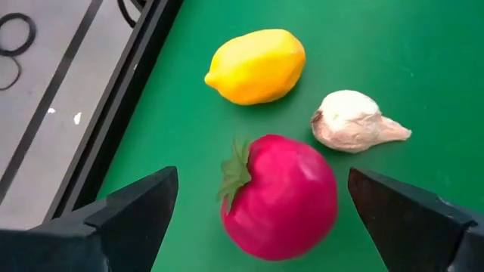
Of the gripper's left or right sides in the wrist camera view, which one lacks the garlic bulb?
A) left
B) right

A)

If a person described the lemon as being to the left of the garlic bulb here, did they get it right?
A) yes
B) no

A)

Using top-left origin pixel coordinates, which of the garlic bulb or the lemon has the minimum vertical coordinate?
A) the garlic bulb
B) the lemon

B)

